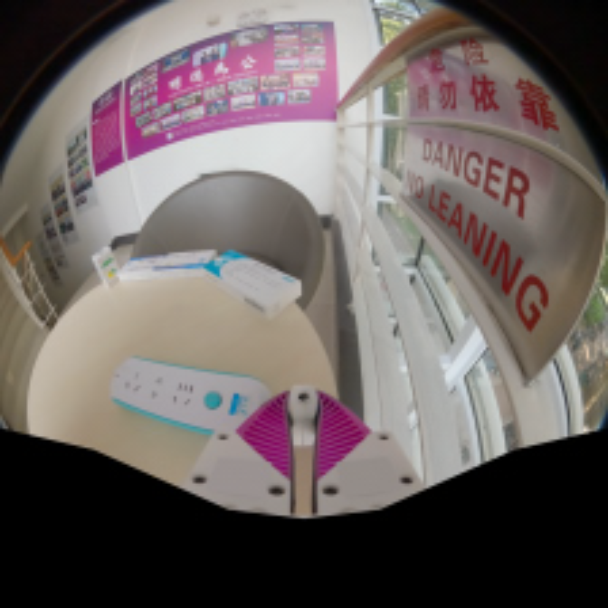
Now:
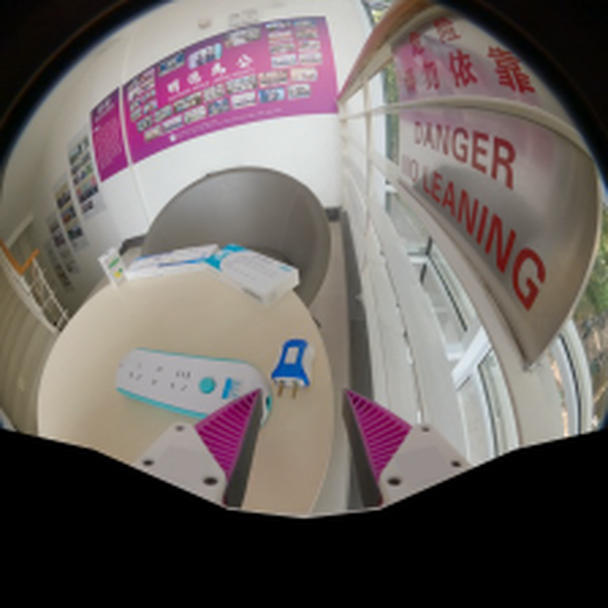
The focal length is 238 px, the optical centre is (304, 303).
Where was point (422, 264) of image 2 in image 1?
[410, 275]
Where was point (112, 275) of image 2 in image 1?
[104, 275]
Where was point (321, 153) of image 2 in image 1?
[316, 160]
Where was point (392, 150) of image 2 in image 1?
[387, 160]
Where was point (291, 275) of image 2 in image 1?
[294, 286]
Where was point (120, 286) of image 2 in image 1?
[113, 287]
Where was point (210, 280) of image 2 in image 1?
[208, 287]
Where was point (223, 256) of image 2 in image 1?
[223, 263]
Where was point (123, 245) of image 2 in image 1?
[113, 242]
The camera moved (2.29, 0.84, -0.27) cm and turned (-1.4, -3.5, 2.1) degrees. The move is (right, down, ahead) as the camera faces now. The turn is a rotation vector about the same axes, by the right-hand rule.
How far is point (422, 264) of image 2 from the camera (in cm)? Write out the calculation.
Match in image 1: (410, 275)
Lens distortion: too large to triangulate
Estimated depth ≈ 234.1 cm
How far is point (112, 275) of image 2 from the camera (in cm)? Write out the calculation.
Match in image 1: (104, 275)
Lens distortion: too large to triangulate
Estimated depth ≈ 38.1 cm
